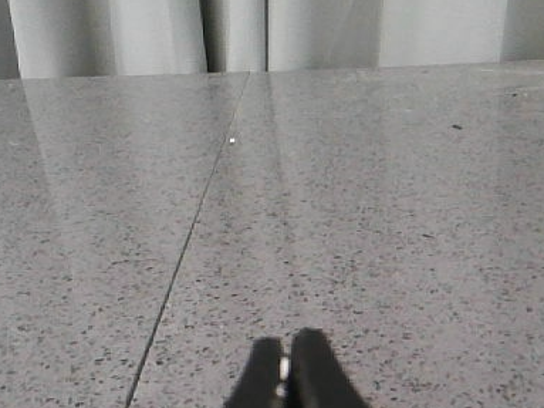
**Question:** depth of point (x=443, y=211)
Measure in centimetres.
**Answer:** 37.9

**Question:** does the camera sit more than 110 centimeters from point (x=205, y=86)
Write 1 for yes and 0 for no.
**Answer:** 0

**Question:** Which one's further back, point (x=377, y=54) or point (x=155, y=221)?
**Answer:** point (x=377, y=54)

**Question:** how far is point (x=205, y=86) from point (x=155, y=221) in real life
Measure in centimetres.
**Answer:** 28.7

